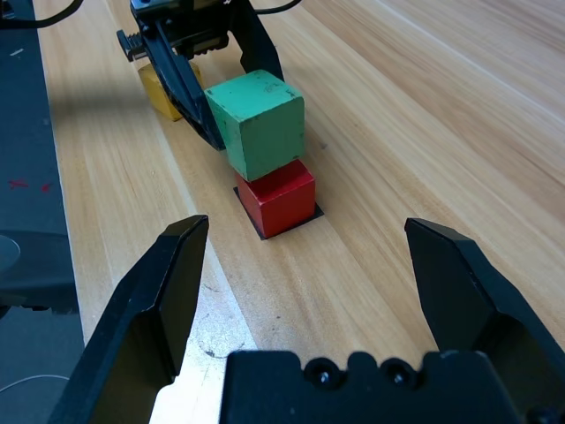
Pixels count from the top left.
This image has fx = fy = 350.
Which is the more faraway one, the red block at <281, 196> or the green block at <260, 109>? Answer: The red block
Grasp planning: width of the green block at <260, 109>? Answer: 0.048 m
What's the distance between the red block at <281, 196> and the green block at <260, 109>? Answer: 0.058 m
